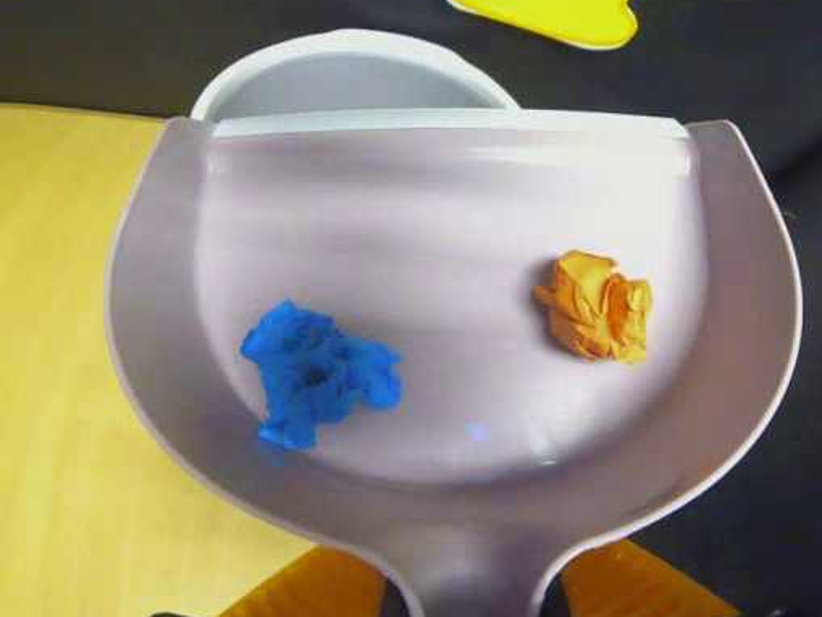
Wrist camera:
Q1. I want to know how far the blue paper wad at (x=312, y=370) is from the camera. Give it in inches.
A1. 6in

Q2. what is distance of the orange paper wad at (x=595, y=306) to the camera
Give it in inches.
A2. 6in

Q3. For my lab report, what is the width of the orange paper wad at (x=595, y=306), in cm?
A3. 4cm

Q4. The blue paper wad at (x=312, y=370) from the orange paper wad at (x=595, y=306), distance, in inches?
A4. 4in

